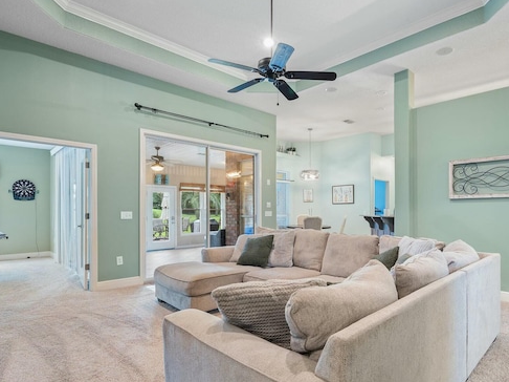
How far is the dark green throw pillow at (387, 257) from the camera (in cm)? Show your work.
Edge pixels: (398, 246), (384, 266)
Physical span ≈ 20.1 cm
Span in the image = √((398 − 384)² + (266 − 246)²) = 24 px
Focal length ≈ 310 px
Depth = focal length × physical span / span in the image = 310 × 20.1 / 24 = 259.6 cm
